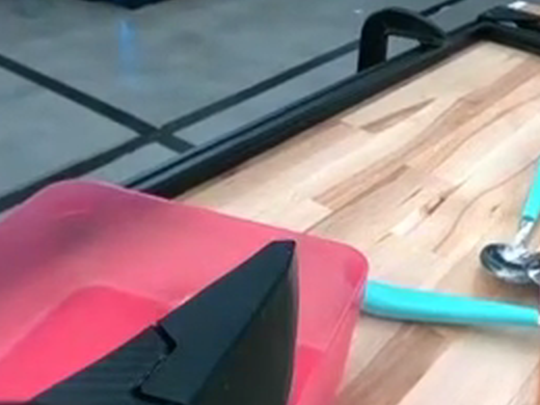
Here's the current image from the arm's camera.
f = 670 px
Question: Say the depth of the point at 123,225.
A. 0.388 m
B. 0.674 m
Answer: A

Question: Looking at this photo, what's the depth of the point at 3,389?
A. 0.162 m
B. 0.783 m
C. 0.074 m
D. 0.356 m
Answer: D

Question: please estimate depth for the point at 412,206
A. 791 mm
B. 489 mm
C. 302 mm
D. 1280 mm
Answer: B

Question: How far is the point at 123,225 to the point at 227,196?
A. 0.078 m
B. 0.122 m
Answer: B

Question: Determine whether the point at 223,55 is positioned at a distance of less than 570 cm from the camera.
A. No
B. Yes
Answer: B

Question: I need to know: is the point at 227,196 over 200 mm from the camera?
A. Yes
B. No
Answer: A

